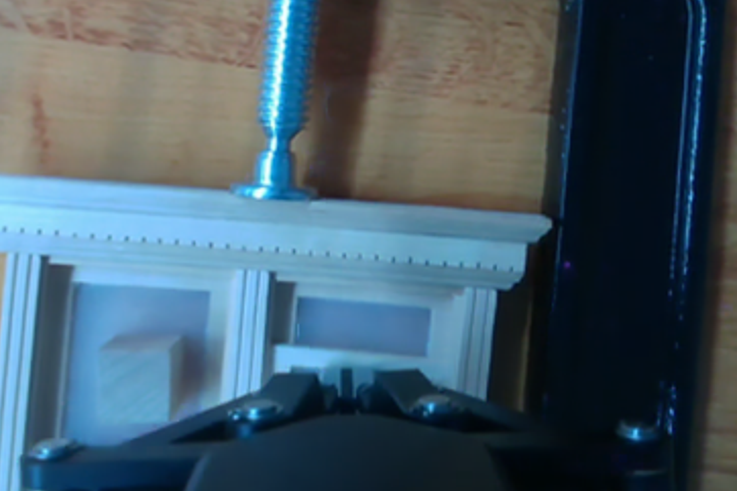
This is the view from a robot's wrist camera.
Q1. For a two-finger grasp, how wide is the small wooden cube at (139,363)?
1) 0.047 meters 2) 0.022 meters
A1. 2

